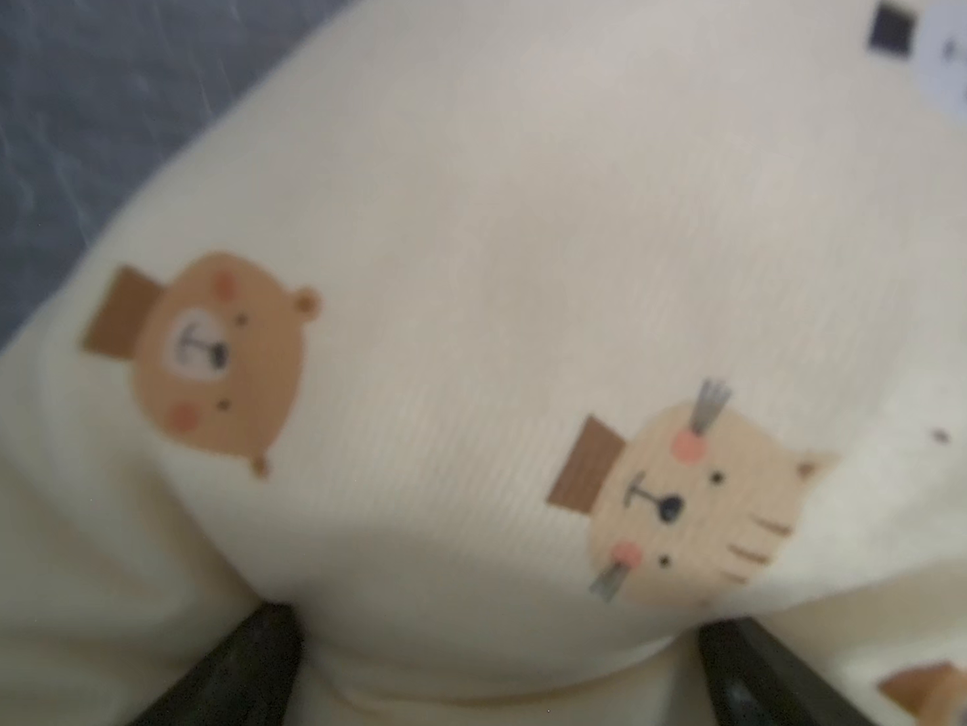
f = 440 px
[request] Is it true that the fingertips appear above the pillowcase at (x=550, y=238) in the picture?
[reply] no
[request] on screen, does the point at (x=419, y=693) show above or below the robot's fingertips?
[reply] below
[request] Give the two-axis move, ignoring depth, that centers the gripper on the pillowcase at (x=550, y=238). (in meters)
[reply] 0.008 right / 0.074 up
